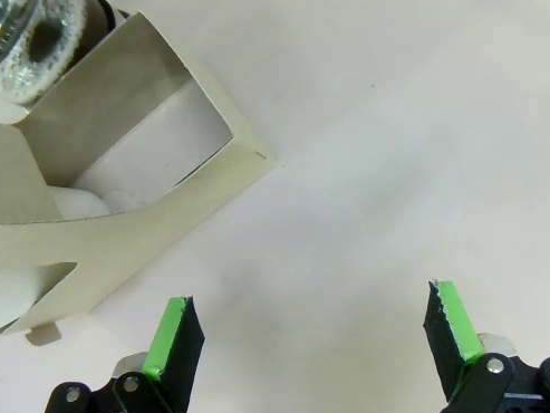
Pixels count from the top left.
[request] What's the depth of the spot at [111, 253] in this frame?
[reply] roughly 19.9 centimetres
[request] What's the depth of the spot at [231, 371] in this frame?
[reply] roughly 24.7 centimetres
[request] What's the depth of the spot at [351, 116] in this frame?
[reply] roughly 24.1 centimetres
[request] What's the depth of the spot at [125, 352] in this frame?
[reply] roughly 26.5 centimetres
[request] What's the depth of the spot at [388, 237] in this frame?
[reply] roughly 23.2 centimetres
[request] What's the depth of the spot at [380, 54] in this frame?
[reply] roughly 23.9 centimetres
